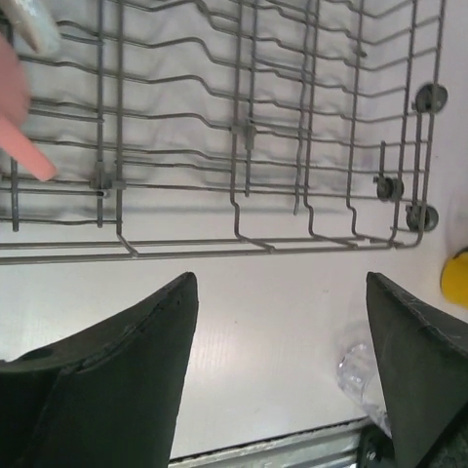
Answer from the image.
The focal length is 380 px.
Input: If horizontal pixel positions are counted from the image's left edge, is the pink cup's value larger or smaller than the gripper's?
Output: Smaller
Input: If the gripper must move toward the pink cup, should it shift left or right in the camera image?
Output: Left
